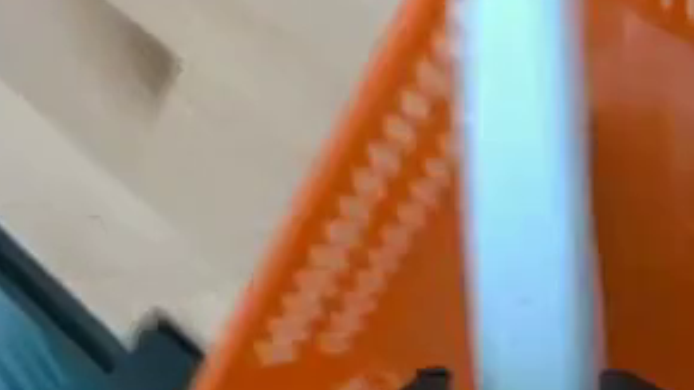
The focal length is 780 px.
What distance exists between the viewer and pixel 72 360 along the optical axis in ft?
0.907

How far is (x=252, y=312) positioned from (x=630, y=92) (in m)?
0.108

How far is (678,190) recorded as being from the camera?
0.188m

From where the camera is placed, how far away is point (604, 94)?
196 mm

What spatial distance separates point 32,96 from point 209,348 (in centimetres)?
10.7

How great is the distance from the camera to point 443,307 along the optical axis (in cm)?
21.7

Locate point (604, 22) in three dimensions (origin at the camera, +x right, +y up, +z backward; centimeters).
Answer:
(6.6, 4.4, -19.6)

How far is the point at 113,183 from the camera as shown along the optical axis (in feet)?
0.885

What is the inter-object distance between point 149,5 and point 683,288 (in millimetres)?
183

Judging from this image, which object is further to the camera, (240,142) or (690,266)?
(240,142)

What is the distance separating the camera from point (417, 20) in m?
0.161

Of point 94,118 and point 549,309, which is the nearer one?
point 549,309

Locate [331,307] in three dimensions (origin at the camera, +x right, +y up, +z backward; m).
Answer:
(-0.004, -0.028, -0.196)

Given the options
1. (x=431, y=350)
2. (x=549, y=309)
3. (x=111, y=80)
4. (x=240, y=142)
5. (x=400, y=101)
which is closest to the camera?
(x=549, y=309)

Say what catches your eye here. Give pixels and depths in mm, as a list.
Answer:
- white card [515,144]: 111 mm

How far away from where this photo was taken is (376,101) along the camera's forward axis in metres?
0.166

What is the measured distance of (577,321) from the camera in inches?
4.16

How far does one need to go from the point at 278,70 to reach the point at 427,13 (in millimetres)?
88
